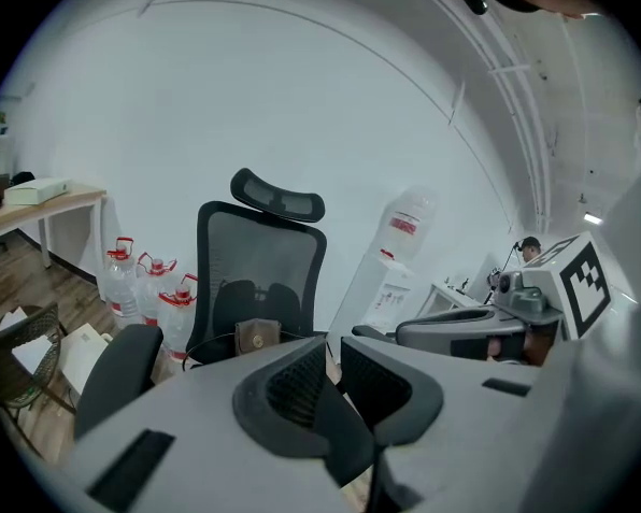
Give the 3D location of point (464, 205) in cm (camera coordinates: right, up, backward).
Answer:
(139.6, 50.5, -122.3)

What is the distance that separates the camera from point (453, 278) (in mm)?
1550

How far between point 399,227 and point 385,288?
38.0 cm

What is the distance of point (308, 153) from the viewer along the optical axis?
78.9 centimetres

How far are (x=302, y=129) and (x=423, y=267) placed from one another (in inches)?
56.03

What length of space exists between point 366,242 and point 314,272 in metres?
0.54

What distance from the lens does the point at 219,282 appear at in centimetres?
49.4

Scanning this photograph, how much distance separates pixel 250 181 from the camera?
522 mm

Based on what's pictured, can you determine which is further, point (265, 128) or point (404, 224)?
point (404, 224)

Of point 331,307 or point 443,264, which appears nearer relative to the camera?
point 331,307

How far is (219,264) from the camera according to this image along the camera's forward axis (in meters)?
0.51

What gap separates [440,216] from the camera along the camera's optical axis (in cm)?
118.0

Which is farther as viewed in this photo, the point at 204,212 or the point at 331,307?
the point at 331,307

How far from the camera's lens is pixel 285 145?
29.38 inches

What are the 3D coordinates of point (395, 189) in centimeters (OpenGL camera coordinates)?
(50.2, 45.6, -99.2)

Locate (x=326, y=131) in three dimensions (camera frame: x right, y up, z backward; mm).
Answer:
(26, 687, -766)

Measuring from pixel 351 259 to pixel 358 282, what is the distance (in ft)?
0.54

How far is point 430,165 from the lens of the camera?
3.238ft

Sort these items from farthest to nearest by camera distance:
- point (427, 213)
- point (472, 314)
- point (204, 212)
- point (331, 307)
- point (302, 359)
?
1. point (331, 307)
2. point (427, 213)
3. point (204, 212)
4. point (472, 314)
5. point (302, 359)

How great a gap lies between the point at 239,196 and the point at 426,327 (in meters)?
0.57

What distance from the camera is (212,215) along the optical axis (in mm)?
529

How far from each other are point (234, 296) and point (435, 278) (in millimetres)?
1732

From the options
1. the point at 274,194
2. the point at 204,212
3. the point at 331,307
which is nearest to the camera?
the point at 204,212
